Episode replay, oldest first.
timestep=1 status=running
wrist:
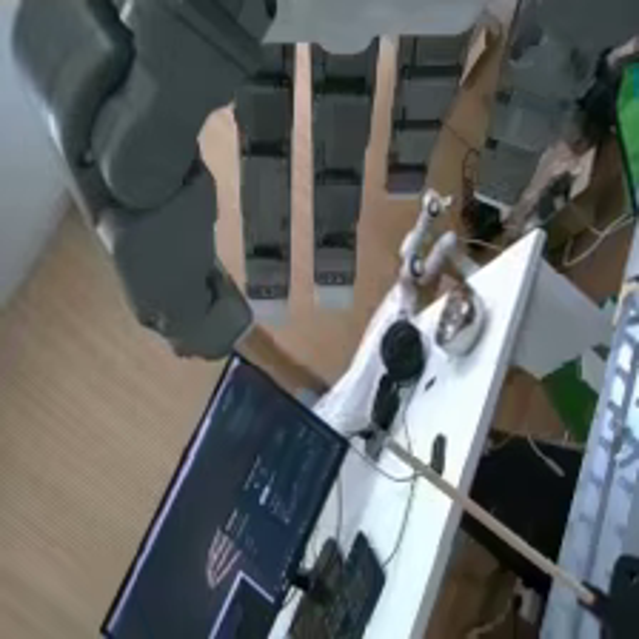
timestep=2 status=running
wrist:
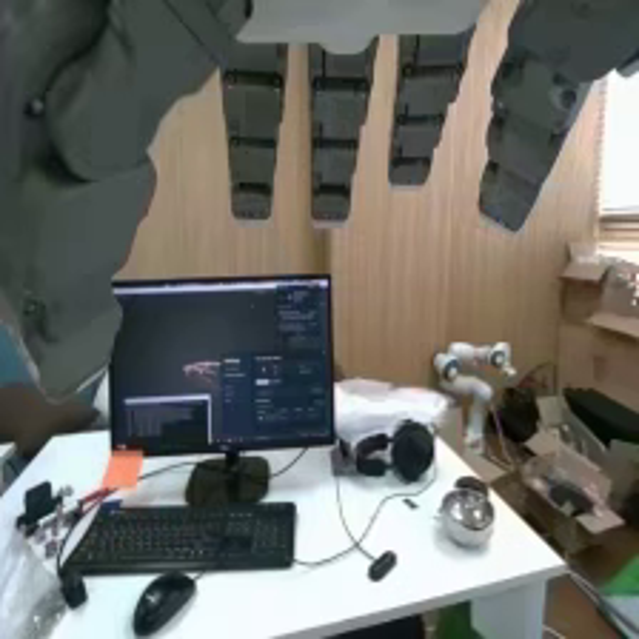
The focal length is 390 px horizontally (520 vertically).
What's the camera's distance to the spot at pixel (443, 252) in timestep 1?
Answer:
2.65 m
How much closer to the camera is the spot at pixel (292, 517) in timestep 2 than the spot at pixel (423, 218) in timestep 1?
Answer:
1.85 m
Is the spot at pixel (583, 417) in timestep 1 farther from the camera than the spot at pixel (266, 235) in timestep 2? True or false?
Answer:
False
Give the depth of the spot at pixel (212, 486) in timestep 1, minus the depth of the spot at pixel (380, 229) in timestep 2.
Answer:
-1.68 m
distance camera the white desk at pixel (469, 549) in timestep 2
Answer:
0.80 m
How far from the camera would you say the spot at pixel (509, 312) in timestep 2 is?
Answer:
3.05 m
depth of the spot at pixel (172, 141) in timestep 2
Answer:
2.40 m
